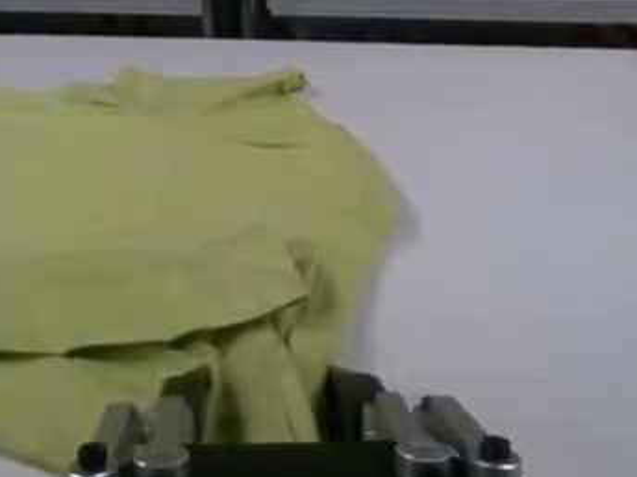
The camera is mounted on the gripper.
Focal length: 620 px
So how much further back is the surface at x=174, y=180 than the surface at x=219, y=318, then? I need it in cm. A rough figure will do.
12 cm
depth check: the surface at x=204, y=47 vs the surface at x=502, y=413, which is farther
the surface at x=204, y=47
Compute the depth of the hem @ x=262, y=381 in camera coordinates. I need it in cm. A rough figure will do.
25 cm
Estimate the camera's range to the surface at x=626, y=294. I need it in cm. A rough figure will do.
31 cm
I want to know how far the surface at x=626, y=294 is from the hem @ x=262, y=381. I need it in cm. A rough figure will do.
18 cm
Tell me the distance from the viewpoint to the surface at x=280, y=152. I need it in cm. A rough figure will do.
40 cm
